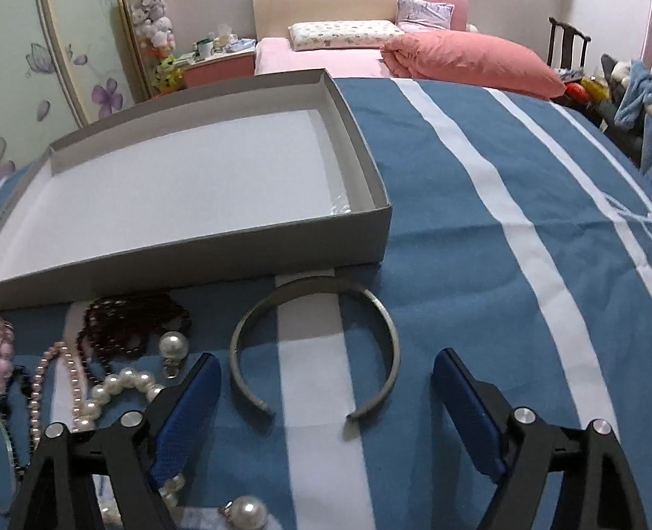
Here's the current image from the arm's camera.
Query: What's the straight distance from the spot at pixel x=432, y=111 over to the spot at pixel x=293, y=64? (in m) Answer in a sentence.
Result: The distance from the spot at pixel x=432, y=111 to the spot at pixel x=293, y=64 is 1.273 meters.
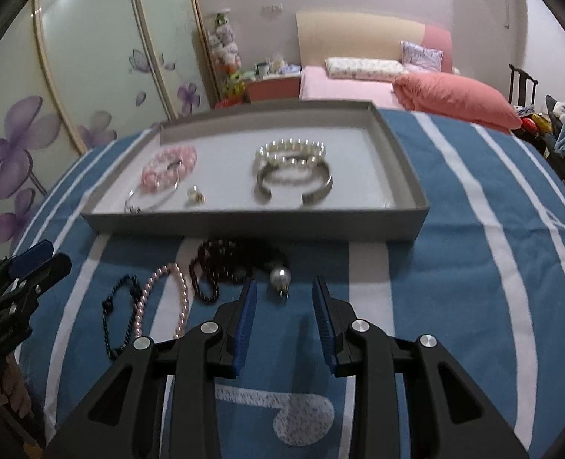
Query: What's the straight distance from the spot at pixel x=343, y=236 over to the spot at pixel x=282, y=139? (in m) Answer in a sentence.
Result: The distance from the spot at pixel x=343, y=236 to the spot at pixel x=282, y=139 is 0.164 meters.
